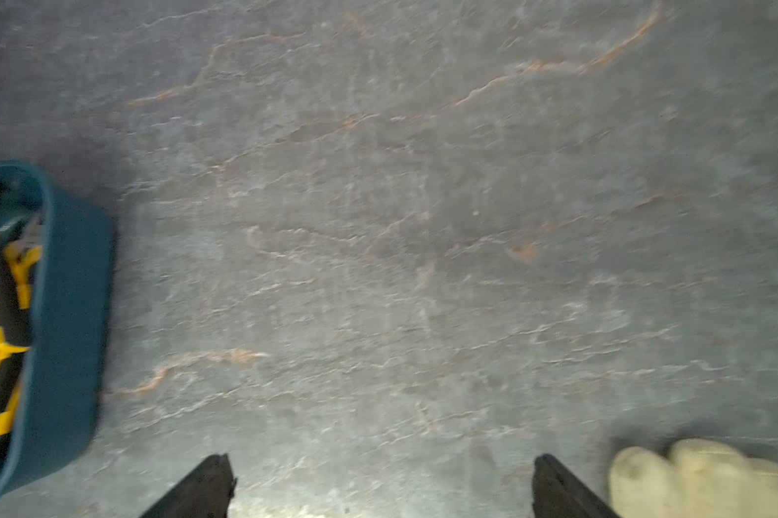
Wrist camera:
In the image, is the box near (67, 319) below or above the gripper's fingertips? above
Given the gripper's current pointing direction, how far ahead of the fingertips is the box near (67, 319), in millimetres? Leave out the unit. 155
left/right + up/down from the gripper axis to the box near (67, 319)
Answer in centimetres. left by 24.0, down by 4.7
